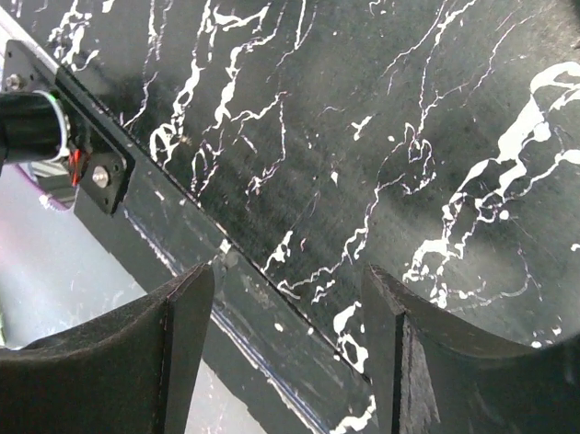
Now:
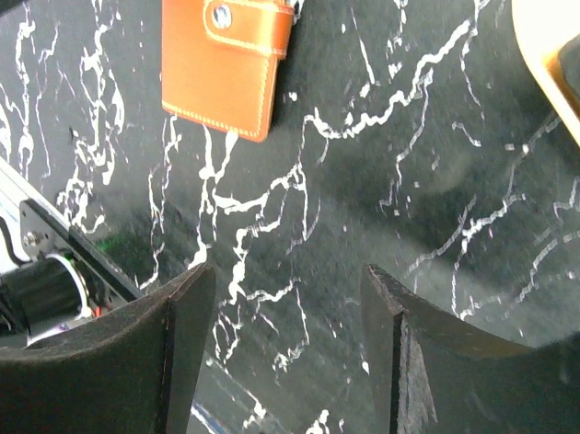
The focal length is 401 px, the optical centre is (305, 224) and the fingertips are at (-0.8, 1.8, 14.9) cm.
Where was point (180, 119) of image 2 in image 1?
out of view
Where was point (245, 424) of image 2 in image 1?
[209, 262]
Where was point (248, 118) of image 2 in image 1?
out of view
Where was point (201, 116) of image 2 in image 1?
out of view
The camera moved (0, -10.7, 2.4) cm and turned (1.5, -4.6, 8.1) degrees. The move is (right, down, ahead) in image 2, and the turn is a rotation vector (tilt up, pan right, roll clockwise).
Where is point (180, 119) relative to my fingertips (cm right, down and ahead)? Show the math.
In image 1: out of view, so can't triangulate
Estimated depth ≈ 24.4 cm
Right of the camera = (x − centre x) × depth ÷ focal length = (180 − 305) × 24.4 ÷ 401 = -7.6 cm
Down from the camera = (y − centre y) × depth ÷ focal length = (119 − 224) × 24.4 ÷ 401 = -6.4 cm
From the fingertips = (right, down, depth) − fingertips = (-7.6, -6.4, 24.4) − (-0.8, 1.8, 14.9) = (-6.8, -8.2, 9.5) cm
Between the fingers? no
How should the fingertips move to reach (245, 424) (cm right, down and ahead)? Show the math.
In image 1: (209, 262)
Lens distortion: small
Without the rotation = (209, 262) rotated by (-1.5, 4.6, -8.1) degrees = (249, 283)
Disparity in y = 283 − 424 = -141 px
Pixels from centre = 283 − 224 = 59 px
Depth = (focal length × move down − pixels from centre × move ahead) ÷ disparity = (401 × (-10.7) − 59 × 2.4) ÷ (-141) = (-4290.7 − 141.6) ÷ (-141) = -4432.3 ÷ (-141) = 31.4 cm
Right of the camera ≈ -4.8 cm
Down from the camera ≈ 15.8 cm
From the fingertips = (right, down, depth) − fingertips = (-4.8, 15.8, 31.4) − (-0.8, 1.8, 14.9) = (-4.0, 14.0, 16.5) cm
Between the fingers? no
